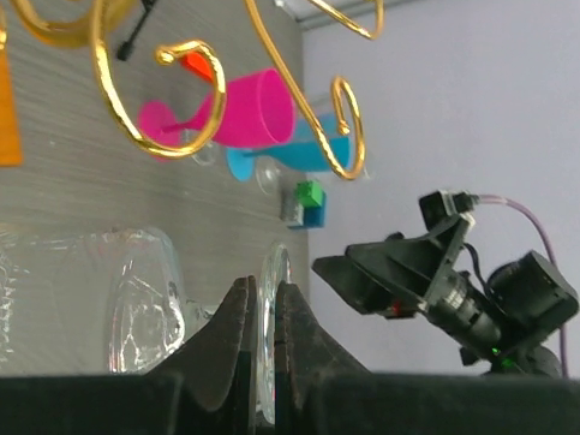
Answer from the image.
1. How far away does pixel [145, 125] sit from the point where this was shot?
0.611 m.
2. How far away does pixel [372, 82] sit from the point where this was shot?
1.019 m.
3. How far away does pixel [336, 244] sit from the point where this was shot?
1.012 m.
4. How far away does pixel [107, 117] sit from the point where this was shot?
0.559 m.
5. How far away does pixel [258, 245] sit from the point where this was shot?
0.831 m.
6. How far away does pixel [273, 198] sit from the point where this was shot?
0.884 m.
